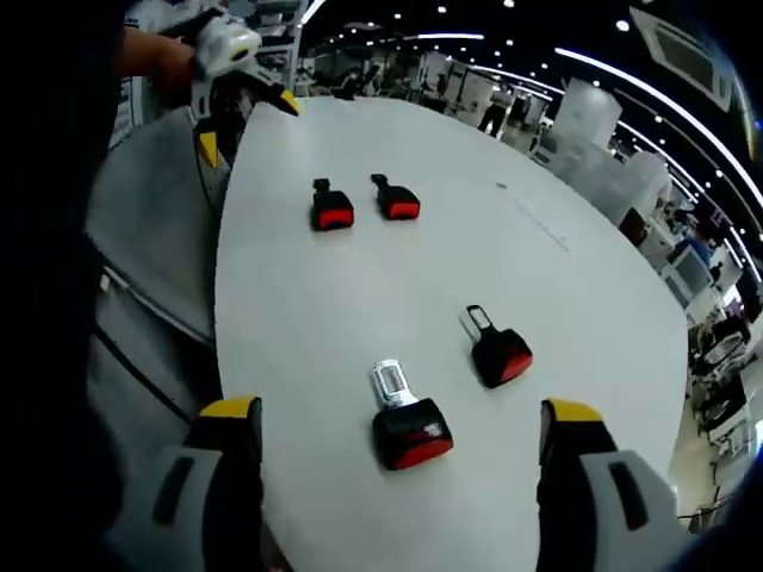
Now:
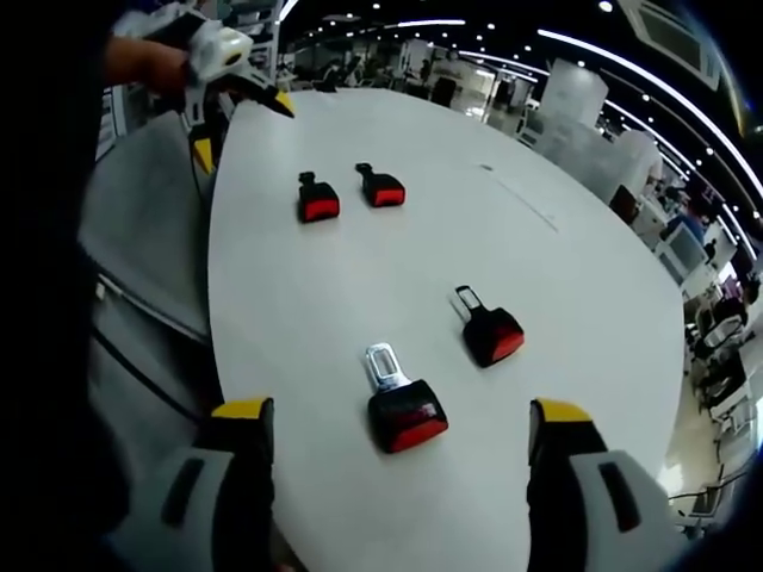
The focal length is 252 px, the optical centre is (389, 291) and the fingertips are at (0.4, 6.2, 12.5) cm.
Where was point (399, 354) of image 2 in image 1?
[407, 371]
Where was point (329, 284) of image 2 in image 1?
[340, 295]
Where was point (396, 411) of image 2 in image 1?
[402, 429]
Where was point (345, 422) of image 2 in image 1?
[348, 437]
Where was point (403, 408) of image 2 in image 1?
[409, 425]
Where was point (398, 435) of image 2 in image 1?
[403, 452]
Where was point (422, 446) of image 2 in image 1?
[426, 464]
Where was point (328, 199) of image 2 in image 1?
[342, 208]
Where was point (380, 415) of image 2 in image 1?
[386, 431]
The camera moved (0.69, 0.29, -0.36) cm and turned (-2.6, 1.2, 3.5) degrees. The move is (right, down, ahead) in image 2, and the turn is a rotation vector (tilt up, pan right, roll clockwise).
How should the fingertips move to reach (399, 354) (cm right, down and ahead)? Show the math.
In image 1: (407, 371)
Lens distortion: small
Without the rotation = (407, 371) rotated by (2.6, -1.2, -3.5) degrees = (406, 357)
Shift in x = 406 - 399 = 7 px, too small to triangulate
Depth ~ 22.0 cm
Right of the camera ~ 1.0 cm
Down from the camera ~ 5.7 cm
From the fingertips = (right, down, depth) - fingertips = (1.0, 5.7, 22.0) - (0.4, 6.2, 12.5) = (0.6, -0.5, 9.5) cm
Between the fingers? no
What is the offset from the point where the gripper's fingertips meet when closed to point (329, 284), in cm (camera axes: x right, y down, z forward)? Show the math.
In image 1: (340, 295)
Lens distortion: small
Without the rotation = (340, 295) rotated by (2.6, -1.2, -3.5) degrees = (334, 287)
Shift in x = 334 - 329 = 5 px, too small to triangulate
Depth ~ 25.8 cm
Right of the camera = (x - centre x) * depth / focal length = (329 - 389) * 25.8 / 252 = -6.1 cm
Down from the camera = (y - centre y) * depth / focal length = (284 - 291) * 25.8 / 252 = -0.7 cm
From the fingertips = (right, down, depth) - fingertips = (-6.1, -0.7, 25.8) - (0.4, 6.2, 12.5) = (-6.5, -6.9, 13.3) cm
Between the fingers? no
